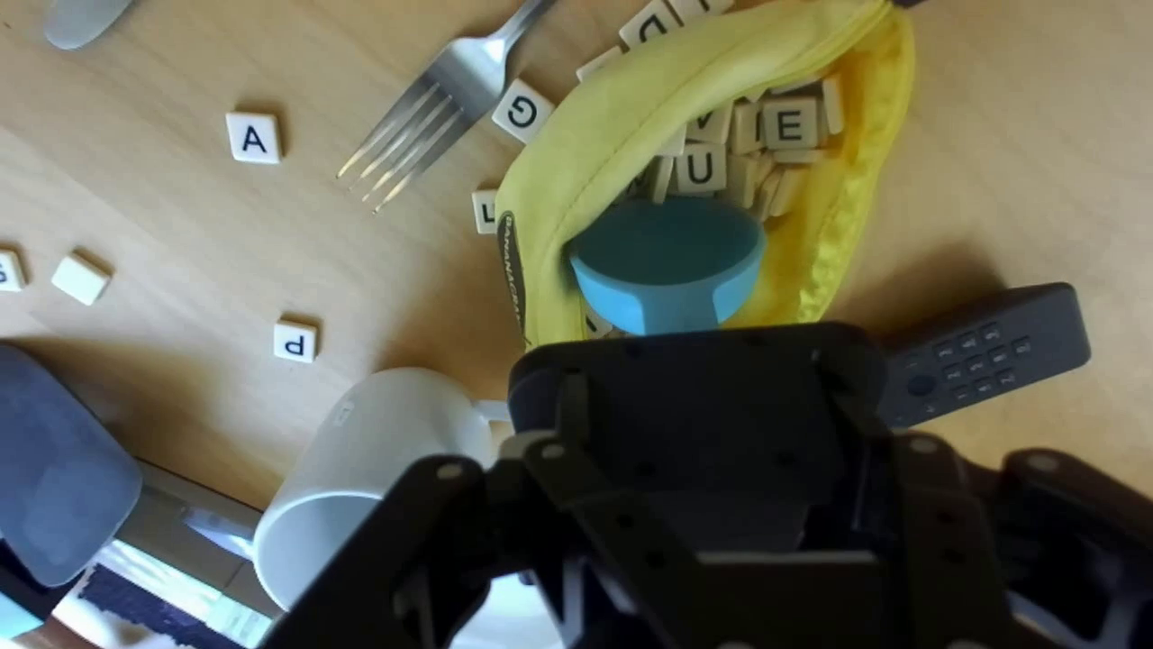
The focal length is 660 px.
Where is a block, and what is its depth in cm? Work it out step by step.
Position in the image: (254, 138)
Edges: (229, 137), (277, 137)
Size in pixels = 277 - 229 = 48 px
Actual size ≈ 2.0 cm
Distance = focal length * actual size / size in pixels = 660 * 2.0 / 48 = 27.5 cm
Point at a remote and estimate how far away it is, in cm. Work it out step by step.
Position in the image: (1006, 341)
Edges: (961, 307), (992, 397)
Size in pixels = sqrt((992 - 961)^2 + (397 - 307)^2) = 95 px
Actual size ≈ 4.3 cm
Distance = focal length * actual size / size in pixels = 660 * 4.3 / 95 = 29.9 cm
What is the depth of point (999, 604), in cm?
7.6
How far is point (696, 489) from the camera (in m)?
0.13
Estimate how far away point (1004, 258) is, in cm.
29.0
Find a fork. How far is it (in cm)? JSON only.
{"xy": [450, 97], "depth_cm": 25.9}
